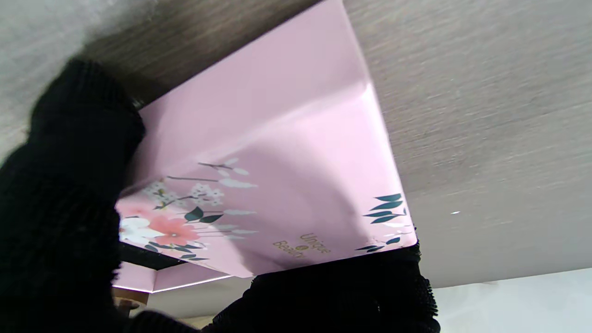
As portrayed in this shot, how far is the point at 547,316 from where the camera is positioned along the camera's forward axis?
1.088ft

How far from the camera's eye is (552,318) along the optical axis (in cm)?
32.8

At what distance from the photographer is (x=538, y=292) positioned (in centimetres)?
34.7

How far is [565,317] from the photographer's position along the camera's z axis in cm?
32.5
